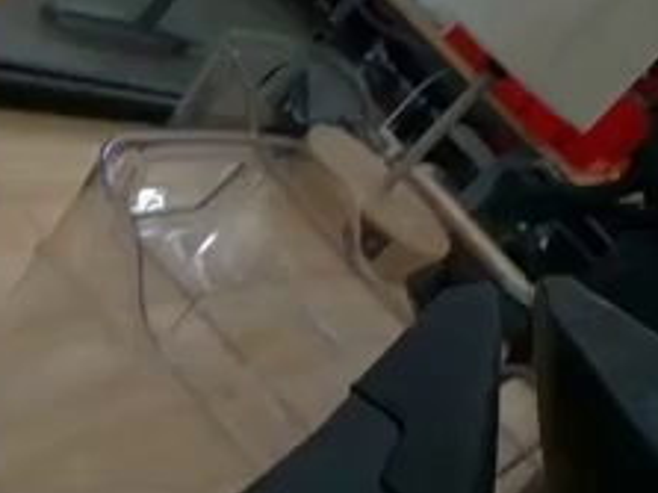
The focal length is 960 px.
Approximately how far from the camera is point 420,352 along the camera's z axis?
0.083 m

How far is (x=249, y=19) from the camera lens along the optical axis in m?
3.784

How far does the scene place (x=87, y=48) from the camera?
2.759 meters

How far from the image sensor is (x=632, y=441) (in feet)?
0.234

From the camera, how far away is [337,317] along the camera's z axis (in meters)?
0.574

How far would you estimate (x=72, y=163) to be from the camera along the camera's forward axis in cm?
49.7

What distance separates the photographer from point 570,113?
63.4 centimetres

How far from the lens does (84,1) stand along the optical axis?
297.3 centimetres

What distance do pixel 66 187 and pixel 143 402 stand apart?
13.7 cm

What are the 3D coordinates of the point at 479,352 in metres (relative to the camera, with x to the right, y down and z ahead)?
(0.013, 0.009, 0.082)

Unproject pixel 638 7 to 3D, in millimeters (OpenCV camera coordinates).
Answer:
(201, -155, 593)

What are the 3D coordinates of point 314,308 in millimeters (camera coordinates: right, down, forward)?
(-7, 35, 562)

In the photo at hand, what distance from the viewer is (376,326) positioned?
1.977 feet
